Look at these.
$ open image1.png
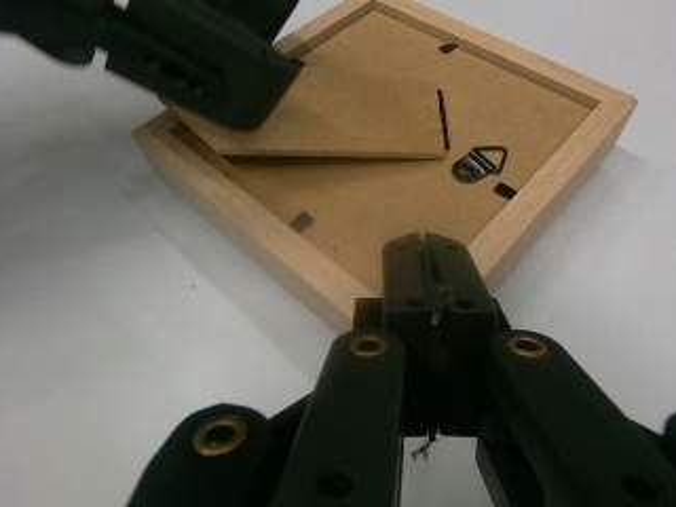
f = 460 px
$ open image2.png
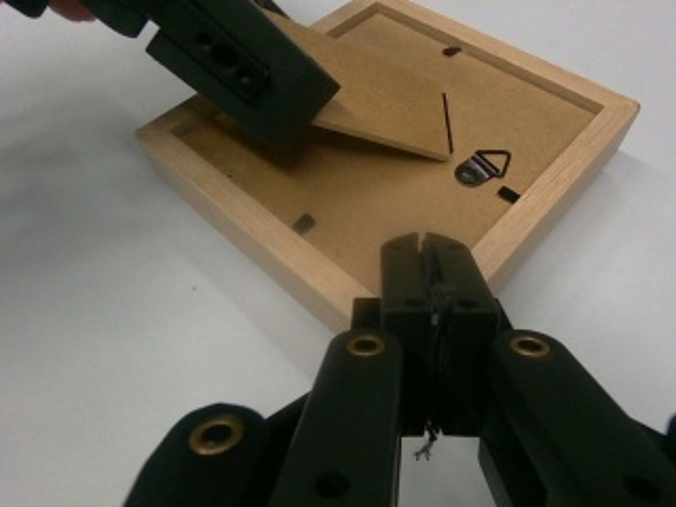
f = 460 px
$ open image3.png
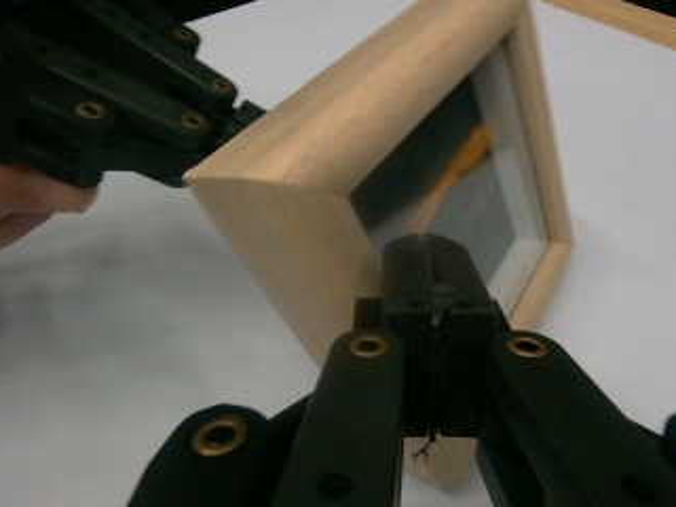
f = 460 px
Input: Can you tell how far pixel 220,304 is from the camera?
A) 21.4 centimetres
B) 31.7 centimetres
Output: A) 21.4 centimetres
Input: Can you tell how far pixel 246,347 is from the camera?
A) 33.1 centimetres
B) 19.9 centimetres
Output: B) 19.9 centimetres
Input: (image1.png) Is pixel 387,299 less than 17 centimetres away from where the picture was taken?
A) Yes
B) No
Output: A) Yes
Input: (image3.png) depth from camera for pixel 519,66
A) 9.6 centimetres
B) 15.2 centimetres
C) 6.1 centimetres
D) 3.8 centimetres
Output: B) 15.2 centimetres
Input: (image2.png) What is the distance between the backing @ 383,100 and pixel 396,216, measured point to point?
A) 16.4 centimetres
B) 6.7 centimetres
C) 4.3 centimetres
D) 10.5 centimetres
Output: C) 4.3 centimetres
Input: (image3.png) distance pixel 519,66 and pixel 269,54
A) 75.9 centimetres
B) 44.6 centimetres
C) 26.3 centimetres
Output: C) 26.3 centimetres
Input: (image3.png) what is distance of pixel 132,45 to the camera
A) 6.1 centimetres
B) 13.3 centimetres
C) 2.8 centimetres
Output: B) 13.3 centimetres
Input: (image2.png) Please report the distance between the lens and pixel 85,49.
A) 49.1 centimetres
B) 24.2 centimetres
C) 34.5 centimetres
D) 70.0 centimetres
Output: B) 24.2 centimetres
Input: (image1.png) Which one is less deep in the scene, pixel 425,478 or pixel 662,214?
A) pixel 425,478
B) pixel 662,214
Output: A) pixel 425,478
